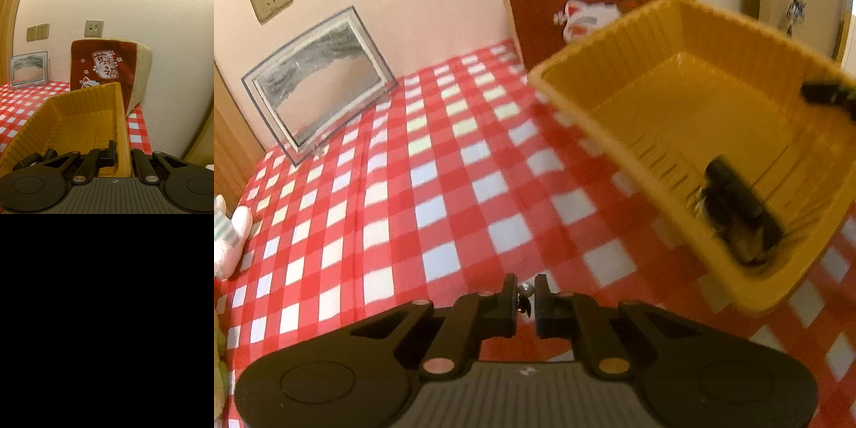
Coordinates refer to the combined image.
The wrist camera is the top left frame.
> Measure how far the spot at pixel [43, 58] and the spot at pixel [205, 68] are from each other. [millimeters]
865 mm
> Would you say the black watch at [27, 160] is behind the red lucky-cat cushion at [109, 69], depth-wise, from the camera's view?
nope
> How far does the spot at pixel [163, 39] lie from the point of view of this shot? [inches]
19.0 in
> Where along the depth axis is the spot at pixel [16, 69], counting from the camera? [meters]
0.477 m
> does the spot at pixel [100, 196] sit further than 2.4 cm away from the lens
yep
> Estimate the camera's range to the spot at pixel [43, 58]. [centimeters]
53.5 cm
